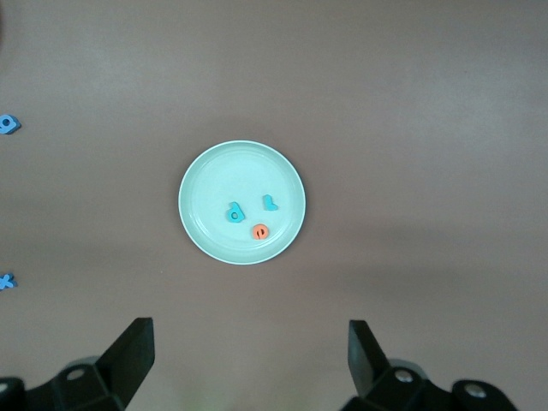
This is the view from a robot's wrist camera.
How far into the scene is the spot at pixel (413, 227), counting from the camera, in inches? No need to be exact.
about 22 inches
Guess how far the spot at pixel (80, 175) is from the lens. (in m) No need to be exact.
about 0.53 meters
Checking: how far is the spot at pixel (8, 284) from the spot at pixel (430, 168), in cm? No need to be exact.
about 74 centimeters
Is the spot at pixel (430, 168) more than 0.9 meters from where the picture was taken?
nope
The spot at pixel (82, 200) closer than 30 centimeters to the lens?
nope
